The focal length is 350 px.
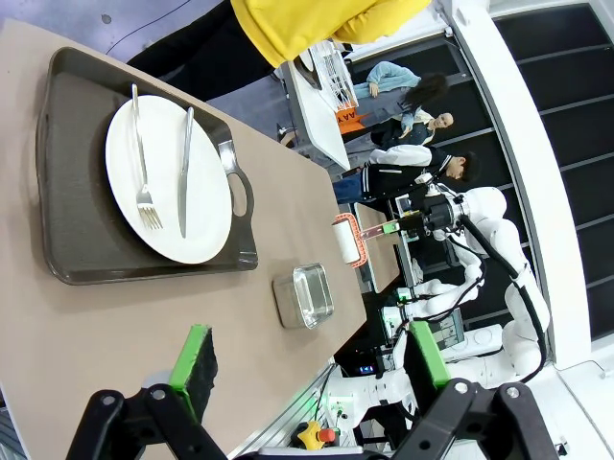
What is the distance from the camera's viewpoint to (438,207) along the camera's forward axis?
0.83 meters

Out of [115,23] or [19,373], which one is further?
[115,23]

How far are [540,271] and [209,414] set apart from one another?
4363 millimetres

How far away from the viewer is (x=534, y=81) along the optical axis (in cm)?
334.0

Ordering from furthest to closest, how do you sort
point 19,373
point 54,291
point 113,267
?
point 113,267
point 54,291
point 19,373

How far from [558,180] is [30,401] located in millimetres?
4603

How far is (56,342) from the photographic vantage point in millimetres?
260

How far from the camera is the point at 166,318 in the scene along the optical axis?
1.343 ft

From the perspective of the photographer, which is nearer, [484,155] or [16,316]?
[16,316]

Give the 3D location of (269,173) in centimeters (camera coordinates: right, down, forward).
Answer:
(-8.6, -14.5, 81.5)

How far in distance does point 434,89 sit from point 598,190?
8.429 ft

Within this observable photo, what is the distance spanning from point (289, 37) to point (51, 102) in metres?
0.81

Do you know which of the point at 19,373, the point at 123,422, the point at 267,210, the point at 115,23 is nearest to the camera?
the point at 123,422

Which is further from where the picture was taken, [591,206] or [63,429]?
[591,206]

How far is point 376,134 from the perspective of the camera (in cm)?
345.8

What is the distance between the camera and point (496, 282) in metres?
4.04

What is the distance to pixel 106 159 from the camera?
13.84 inches

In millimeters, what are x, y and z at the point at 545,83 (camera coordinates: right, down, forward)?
(2953, -1865, 3286)

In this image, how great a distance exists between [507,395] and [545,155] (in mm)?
4451

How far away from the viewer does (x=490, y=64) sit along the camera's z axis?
11.560ft

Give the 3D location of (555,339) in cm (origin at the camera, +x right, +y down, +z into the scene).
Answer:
(308.5, 128.9, 338.2)

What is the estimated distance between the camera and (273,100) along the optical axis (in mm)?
3435

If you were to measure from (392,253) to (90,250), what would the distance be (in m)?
2.85
